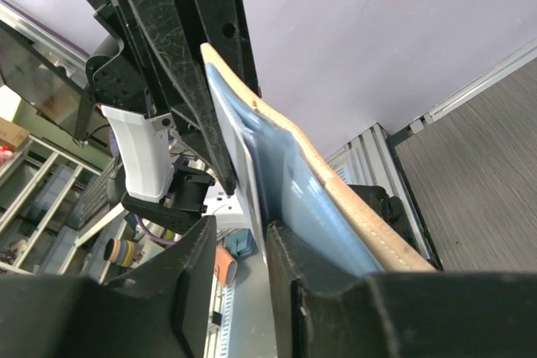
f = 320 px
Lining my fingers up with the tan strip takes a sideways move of 0.040 m to the right.
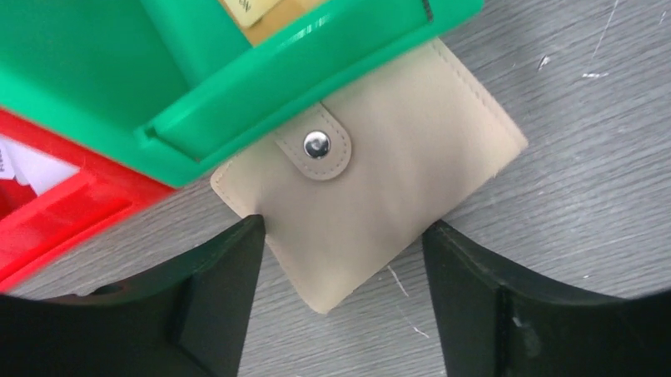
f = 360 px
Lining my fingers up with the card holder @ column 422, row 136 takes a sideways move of 0.031 m to the right.
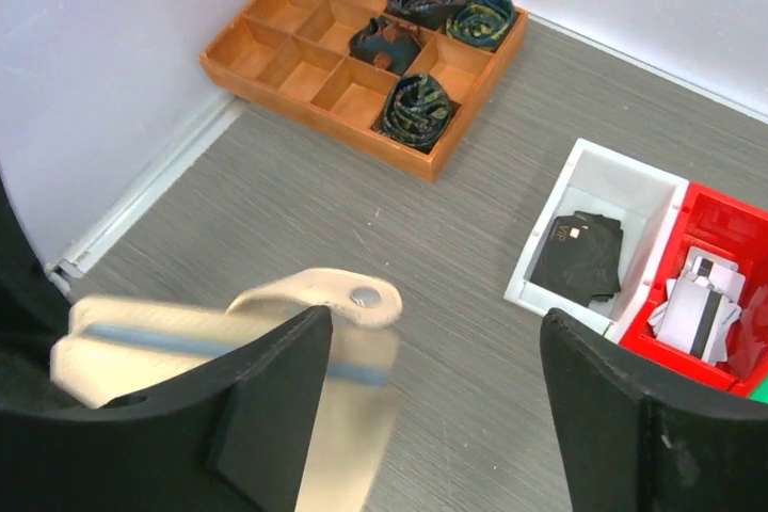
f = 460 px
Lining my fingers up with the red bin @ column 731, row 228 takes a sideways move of 0.305 m to the right.
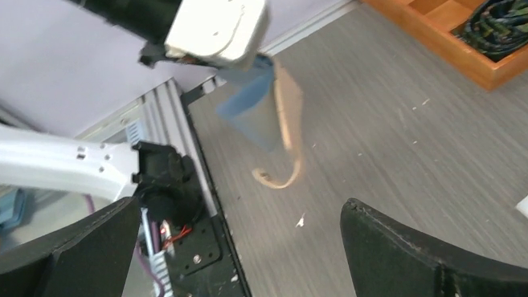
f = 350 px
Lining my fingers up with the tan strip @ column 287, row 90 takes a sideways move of 0.039 m to the right.
